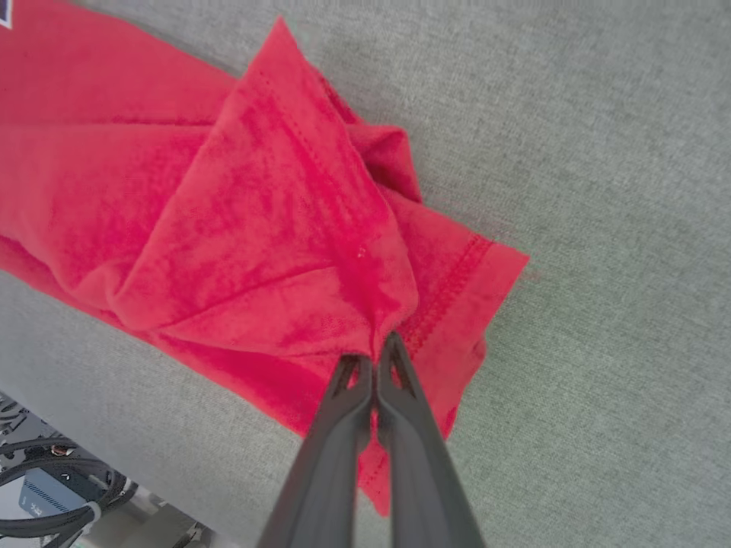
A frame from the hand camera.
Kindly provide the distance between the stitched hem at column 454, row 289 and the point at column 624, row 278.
2.5 in
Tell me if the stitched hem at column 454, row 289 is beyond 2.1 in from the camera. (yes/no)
yes
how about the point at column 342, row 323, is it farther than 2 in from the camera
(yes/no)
yes
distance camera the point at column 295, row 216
4.6 in
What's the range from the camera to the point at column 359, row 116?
5.6 in
